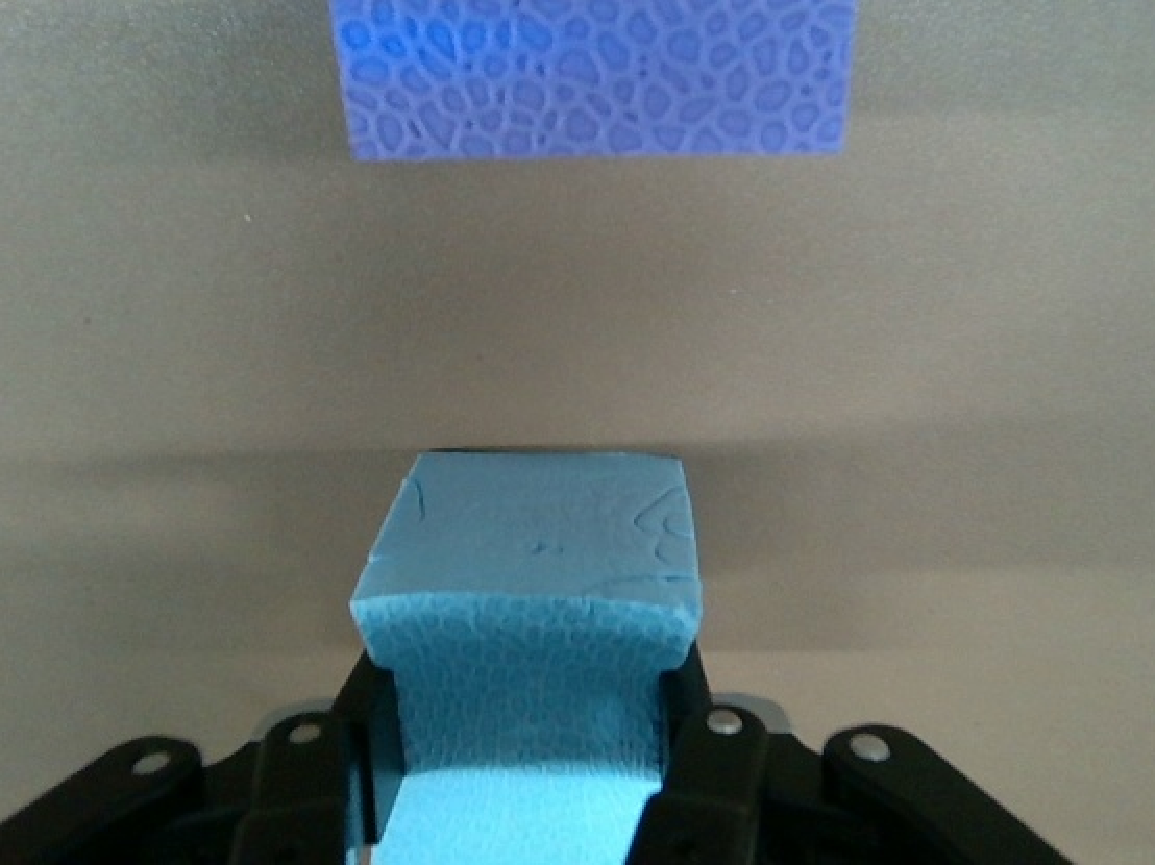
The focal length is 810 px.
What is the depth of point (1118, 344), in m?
0.16
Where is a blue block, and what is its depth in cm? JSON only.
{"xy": [534, 636], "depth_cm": 13.6}
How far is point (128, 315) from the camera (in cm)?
17.5
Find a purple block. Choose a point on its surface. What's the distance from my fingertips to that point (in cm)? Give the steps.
Where the fingertips would meet: at (535, 661), depth ≈ 16.4 cm
Purple block: at (593, 1), depth ≈ 9.2 cm
Forward = object depth - fingertip depth = 9.2 - 16.4 = -7.2 cm
Right of the fingertips ≈ 1.1 cm
Down from the fingertips ≈ -10.2 cm
Straight-line distance = √(forward² + right² + down²) = √((-7.2)² + 1.1² + (-10.2)²) = 12.5 cm
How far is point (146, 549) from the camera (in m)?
0.20
